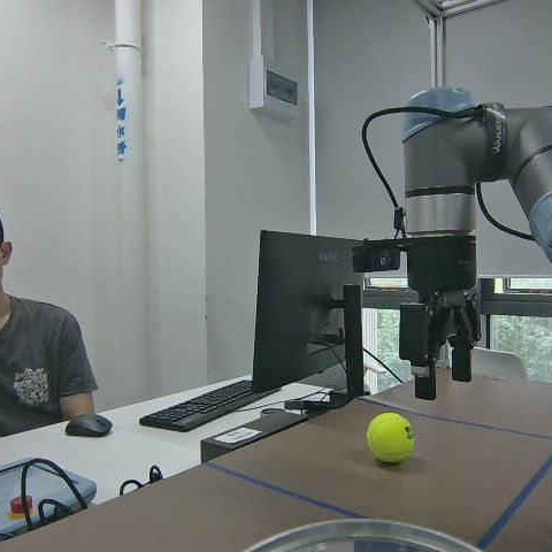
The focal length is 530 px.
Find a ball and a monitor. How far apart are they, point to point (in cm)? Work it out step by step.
Ball: pixel (390, 436), depth: about 73.5 cm
Monitor: pixel (308, 296), depth: about 118.4 cm
Offset in the image plane: about 21.5 cm
Depth offset = 118.4 - 73.5 = 44.9 cm
Distance = sqrt(offset in the image plane^2 + depth offset^2) = sqrt(21.5^2 + 44.9^2) = 49.8 cm
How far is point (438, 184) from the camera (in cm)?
53.0
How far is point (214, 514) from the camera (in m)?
0.607
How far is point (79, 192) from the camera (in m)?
2.484
